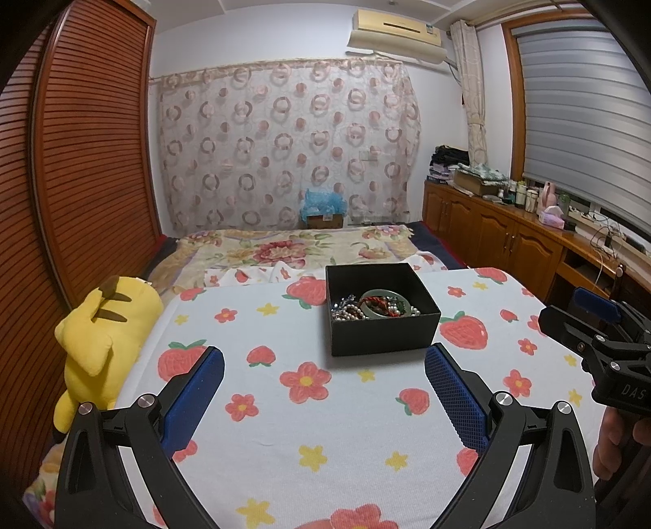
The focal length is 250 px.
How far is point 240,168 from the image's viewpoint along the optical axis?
185.6cm

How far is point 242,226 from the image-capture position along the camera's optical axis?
2.100 meters

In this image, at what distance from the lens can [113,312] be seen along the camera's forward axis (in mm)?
448

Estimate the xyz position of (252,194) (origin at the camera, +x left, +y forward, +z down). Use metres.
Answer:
(0.610, 1.982, -0.701)

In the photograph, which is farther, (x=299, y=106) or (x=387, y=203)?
(x=387, y=203)

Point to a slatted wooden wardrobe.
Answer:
(81,163)

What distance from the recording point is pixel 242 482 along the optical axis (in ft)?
0.497

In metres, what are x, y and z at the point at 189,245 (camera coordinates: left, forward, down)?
(0.715, 1.183, -0.169)

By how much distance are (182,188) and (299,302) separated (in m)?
2.046

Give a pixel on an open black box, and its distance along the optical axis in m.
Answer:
(385, 338), 0.273 m

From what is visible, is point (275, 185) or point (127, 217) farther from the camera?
point (275, 185)

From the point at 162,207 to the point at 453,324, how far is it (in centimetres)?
234.9

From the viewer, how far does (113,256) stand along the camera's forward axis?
72.0 cm

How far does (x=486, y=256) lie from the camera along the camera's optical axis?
1.447 meters

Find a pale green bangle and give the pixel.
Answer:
(385,303)

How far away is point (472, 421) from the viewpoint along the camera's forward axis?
0.060m

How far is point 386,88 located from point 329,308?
7.251 feet

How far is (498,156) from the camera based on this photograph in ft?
5.062

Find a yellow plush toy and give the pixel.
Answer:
(102,338)

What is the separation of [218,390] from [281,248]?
1.075 metres

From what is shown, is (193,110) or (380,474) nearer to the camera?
(380,474)

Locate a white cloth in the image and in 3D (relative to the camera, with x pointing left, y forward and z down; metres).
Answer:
[285, 427], at (0.037, 0.205, 0.143)
